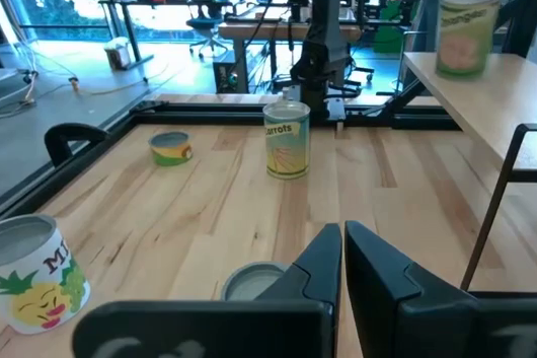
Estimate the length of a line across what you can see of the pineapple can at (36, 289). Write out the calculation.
Actual span ≈ 10.3 cm
Edges: (0, 222), (56, 327)
Apparent span = √((56 − 0)² + (327 − 222)²) = 119 px
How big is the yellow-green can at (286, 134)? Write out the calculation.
Actual span ≈ 11.5 cm
Edges: (286, 100), (286, 179)
Apparent span = 179 − 100 = 79 px
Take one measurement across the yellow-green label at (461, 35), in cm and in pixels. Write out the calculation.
Actual span ≈ 6.3 cm
Edges: (440, 34), (492, 37)
Apparent span = √((492 − 440)² + (37 − 34)²) = 52 px
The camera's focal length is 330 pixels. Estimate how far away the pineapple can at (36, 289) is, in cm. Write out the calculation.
Distance = focal length × actual span / apparent span = 330 × 10.3 / 119 = 28.6 cm
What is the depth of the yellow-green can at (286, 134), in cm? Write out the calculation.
Distance = focal length × actual span / apparent span = 330 × 11.5 / 79 = 48.0 cm
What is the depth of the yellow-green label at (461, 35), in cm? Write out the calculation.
Distance = focal length × actual span / apparent span = 330 × 6.3 / 52 = 40.0 cm
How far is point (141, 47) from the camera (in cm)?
430.9
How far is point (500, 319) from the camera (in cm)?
3.5
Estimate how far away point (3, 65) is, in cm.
357.6
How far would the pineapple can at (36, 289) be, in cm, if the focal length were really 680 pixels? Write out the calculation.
Distance = focal length × actual span / apparent span = 680 × 10.3 / 119 = 58.9 cm
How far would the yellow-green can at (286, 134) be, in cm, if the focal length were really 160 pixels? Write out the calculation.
Distance = focal length × actual span / apparent span = 160 × 11.5 / 79 = 23.3 cm
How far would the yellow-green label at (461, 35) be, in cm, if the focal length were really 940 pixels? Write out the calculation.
Distance = focal length × actual span / apparent span = 940 × 6.3 / 52 = 113.9 cm
